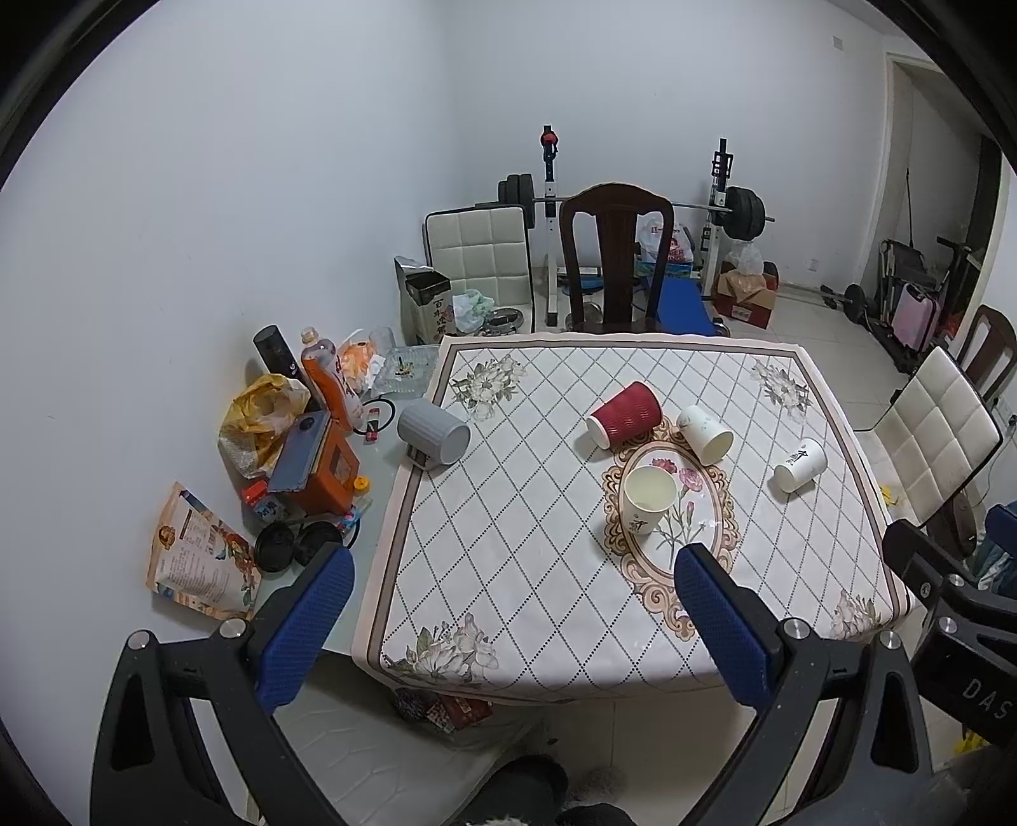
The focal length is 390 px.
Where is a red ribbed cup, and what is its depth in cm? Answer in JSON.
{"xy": [627, 417], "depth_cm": 60.4}
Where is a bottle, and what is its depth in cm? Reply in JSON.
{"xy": [327, 377], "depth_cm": 63.3}
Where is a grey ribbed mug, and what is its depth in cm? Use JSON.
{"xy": [434, 436], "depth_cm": 60.6}
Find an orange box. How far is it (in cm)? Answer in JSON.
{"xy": [320, 474], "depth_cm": 53.2}
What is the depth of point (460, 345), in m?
0.880
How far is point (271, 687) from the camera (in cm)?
6.0
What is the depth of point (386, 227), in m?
1.071
